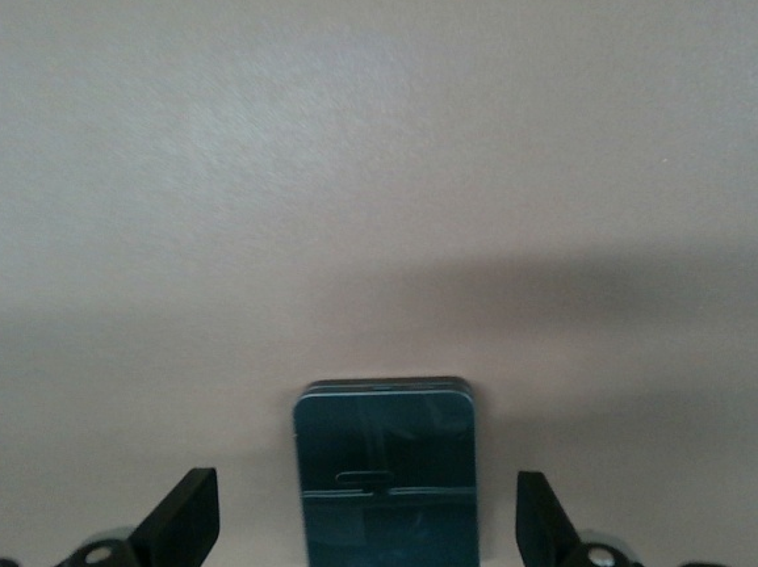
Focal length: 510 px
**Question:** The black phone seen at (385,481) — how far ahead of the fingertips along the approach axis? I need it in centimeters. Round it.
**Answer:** 3cm in the pointing direction.

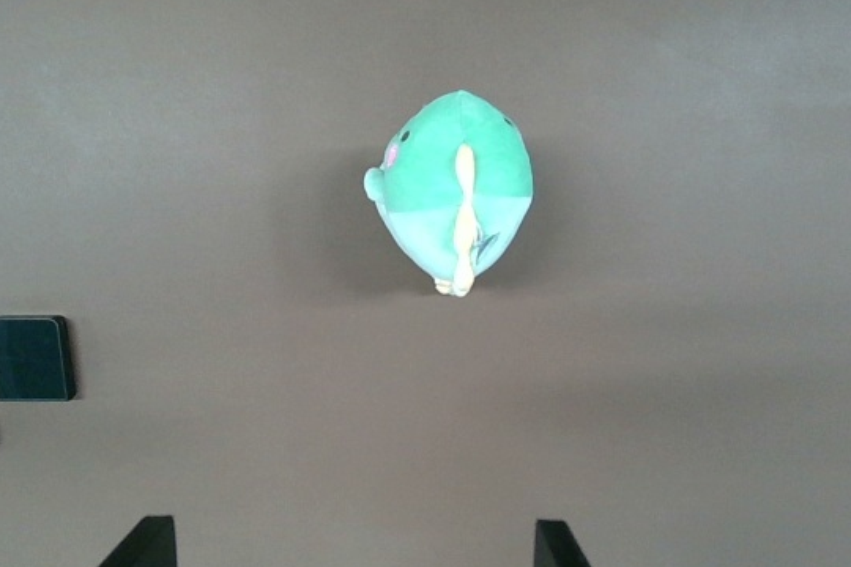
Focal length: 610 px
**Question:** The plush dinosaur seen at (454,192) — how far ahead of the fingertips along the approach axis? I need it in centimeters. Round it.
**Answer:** 24cm in the pointing direction.

